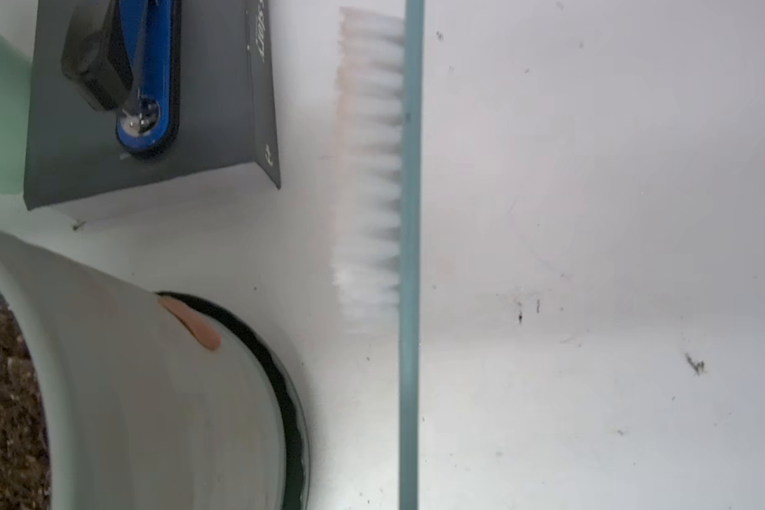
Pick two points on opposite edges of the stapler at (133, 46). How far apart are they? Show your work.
Physical span ≈ 7.3 cm
Opposite edges: (64, 45), (179, 47)
Apparent span = √((179 − 64)² + (47 − 45)²) = 115 px
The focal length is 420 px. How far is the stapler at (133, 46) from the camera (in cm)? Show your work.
Distance from the camera = focal length × physical span ÷ apparent span = 420 × 7.3 ÷ 115 = 26.7 cm
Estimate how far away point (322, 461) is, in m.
0.27
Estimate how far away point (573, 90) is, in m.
0.32
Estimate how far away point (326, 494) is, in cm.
27.0
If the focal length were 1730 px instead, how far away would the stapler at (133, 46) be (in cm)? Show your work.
Distance from the camera = focal length × physical span ÷ apparent span = 1730 × 7.3 ÷ 115 = 109.8 cm
